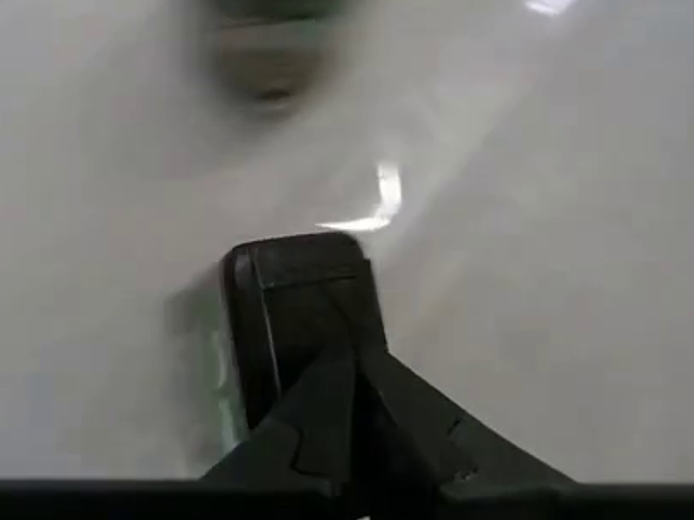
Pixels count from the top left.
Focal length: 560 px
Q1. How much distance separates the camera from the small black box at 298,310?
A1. 11.6 cm

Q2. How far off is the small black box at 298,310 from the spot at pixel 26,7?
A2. 16.0 cm

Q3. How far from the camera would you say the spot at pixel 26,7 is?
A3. 18.8 cm

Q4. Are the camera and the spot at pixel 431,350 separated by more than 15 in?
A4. No

